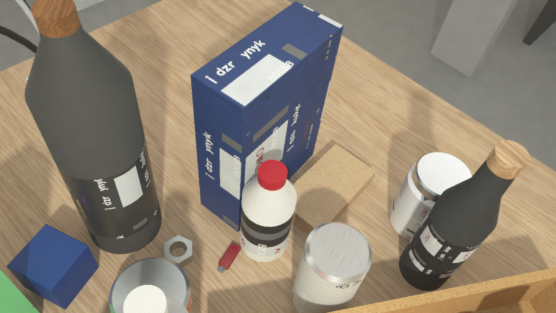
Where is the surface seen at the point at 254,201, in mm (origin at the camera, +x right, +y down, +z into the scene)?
(-24, 47, 480)

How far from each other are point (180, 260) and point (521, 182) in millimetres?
497

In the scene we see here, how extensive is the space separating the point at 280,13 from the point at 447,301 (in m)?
0.352

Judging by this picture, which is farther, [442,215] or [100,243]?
[100,243]

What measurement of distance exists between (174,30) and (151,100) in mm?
175

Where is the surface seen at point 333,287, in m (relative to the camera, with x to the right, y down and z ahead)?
(0.053, 0.124, 0.437)

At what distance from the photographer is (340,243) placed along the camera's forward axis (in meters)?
0.450

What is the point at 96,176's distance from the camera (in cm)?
42.8

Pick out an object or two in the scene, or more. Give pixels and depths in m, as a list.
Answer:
- nut [177, 244]: 0.557 m
- bottle [461, 219]: 0.445 m
- can [331, 268]: 0.433 m
- box [262, 104]: 0.435 m

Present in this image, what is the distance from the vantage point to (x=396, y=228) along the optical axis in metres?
0.596

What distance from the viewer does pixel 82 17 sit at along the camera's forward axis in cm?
178.3

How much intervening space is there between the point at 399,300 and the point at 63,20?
394 mm

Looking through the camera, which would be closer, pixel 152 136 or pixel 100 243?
pixel 100 243

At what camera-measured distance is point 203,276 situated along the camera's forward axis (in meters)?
0.544

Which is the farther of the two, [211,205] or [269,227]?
[211,205]

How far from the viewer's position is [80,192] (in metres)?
0.451

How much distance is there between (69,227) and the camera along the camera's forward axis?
0.568 m

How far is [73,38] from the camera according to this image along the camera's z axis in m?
0.346
